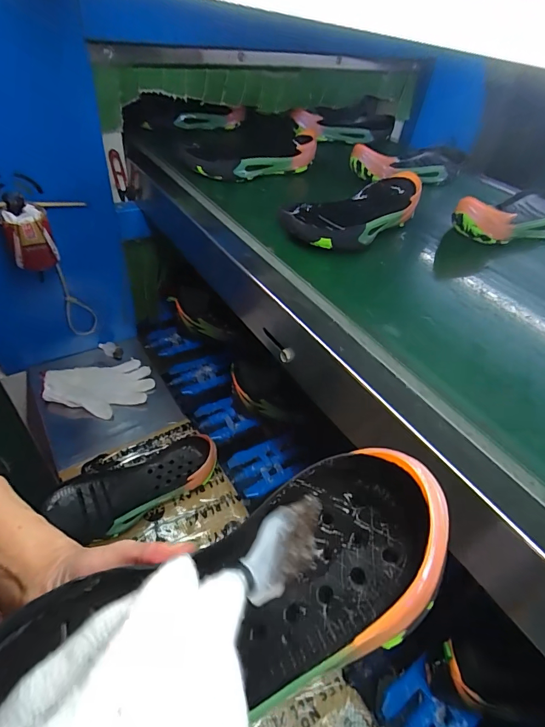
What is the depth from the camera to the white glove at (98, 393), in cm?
78.3
